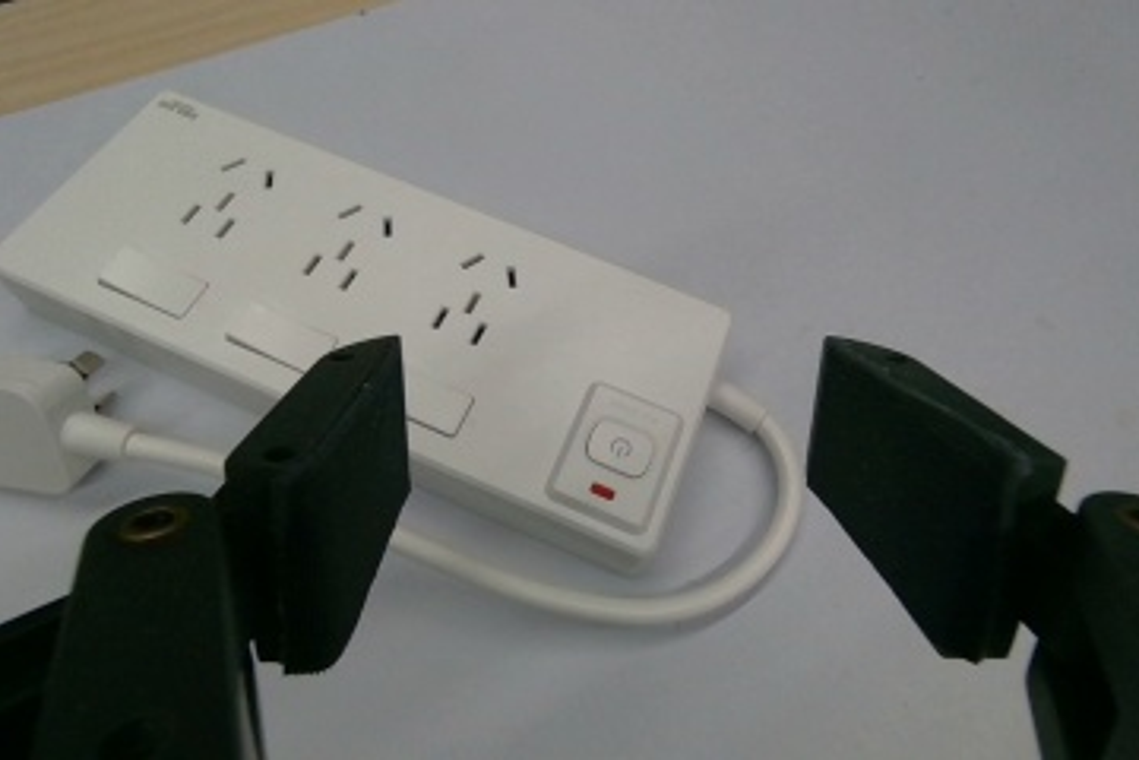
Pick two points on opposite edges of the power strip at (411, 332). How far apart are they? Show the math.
True size ≈ 21.2 cm
Edges: (62, 187), (687, 447)
Size in pixels = √((687 − 62)² + (447 − 187)²) = 677 px
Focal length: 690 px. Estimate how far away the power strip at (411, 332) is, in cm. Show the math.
Distance from the camera = focal length × true size / size in pixels = 690 × 21.2 / 677 = 21.6 cm
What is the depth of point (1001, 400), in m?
0.243
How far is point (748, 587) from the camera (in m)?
0.197
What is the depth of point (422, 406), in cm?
19.5
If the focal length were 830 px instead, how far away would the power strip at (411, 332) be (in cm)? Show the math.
Distance from the camera = focal length × true size / size in pixels = 830 × 21.2 / 677 = 26.0 cm
